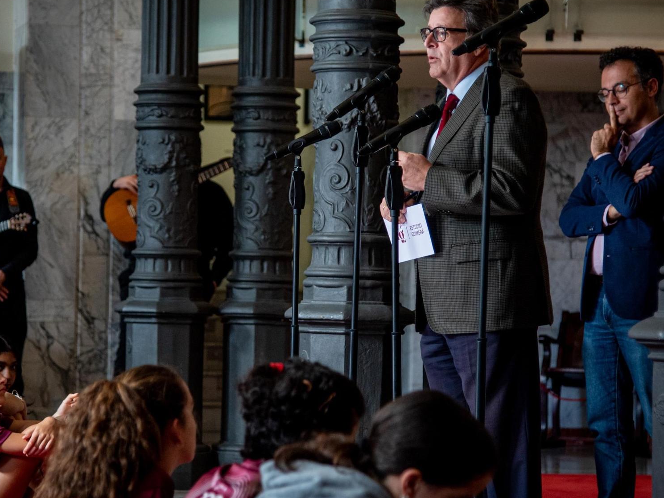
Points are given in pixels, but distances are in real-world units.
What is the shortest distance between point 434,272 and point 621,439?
138 centimetres

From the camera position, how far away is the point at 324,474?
360 cm

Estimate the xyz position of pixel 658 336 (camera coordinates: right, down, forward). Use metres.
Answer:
(0.83, 0.22, 5.96)

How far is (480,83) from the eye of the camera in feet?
21.8

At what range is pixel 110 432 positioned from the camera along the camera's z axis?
4.92 meters

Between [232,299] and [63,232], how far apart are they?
14.0 feet

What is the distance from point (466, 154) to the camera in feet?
22.0

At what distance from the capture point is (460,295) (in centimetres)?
661

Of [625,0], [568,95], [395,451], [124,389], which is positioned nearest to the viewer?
[395,451]

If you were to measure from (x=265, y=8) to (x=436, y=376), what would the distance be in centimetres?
604

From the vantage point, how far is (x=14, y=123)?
58.0 ft

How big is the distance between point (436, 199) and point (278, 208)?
233 inches

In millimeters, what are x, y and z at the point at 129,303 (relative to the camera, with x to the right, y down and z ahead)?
(-1070, 289, 12274)

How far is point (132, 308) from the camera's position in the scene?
40.0 ft

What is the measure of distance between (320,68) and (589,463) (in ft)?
21.2

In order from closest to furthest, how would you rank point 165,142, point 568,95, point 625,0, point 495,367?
point 495,367, point 165,142, point 625,0, point 568,95

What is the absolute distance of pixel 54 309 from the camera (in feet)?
54.5

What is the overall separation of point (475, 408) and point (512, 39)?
2.18m

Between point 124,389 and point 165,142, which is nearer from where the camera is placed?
point 124,389

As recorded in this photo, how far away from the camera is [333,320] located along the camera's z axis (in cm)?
844

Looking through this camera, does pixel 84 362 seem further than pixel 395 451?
Yes

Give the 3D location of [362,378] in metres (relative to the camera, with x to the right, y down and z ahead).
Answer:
(0.11, 0.48, 8.68)

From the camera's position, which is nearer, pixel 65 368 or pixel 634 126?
pixel 634 126
